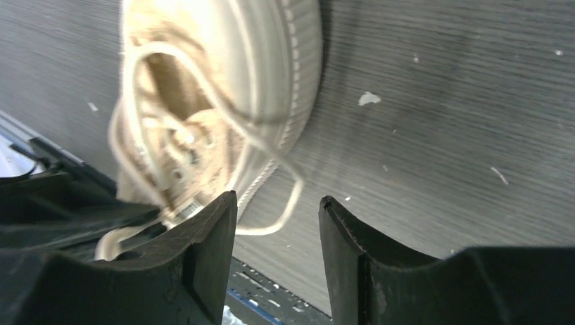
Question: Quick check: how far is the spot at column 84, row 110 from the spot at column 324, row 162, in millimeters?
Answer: 273

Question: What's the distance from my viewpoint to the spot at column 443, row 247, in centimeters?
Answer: 16.3

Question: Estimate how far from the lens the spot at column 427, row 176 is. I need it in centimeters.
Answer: 14.8

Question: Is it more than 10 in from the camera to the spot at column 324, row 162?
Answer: No.

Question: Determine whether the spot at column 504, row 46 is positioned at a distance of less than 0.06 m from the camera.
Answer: No.

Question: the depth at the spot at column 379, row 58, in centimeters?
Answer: 13.4

